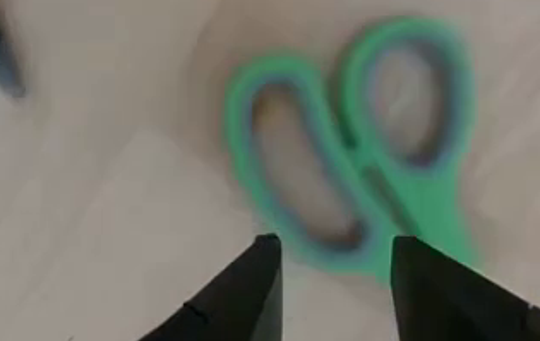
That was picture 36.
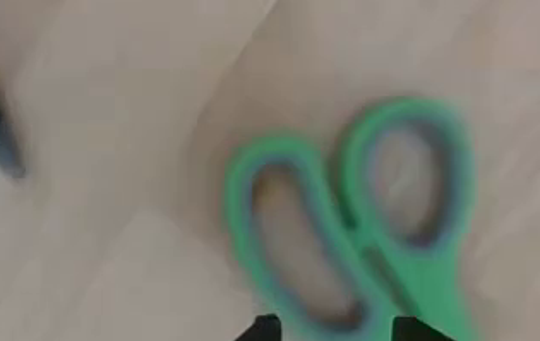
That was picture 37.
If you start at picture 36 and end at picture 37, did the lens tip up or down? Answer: Up
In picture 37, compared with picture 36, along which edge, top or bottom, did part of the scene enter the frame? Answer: Top
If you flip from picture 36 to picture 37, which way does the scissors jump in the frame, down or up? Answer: Down
